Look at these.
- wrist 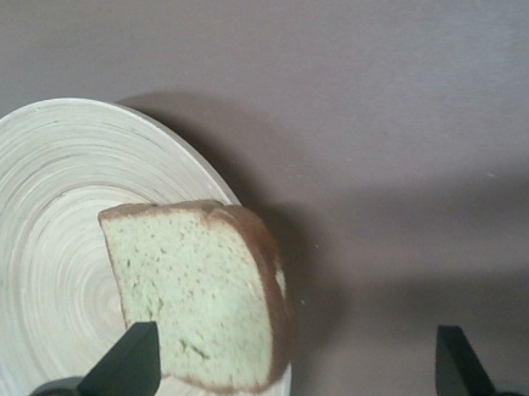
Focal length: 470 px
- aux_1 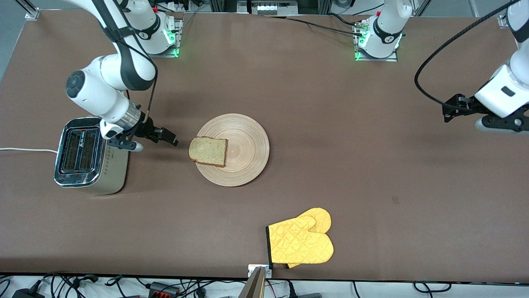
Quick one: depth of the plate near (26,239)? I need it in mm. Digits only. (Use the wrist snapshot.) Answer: 360
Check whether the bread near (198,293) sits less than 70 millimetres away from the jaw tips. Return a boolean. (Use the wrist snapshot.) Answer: False
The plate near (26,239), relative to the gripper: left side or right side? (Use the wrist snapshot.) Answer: left
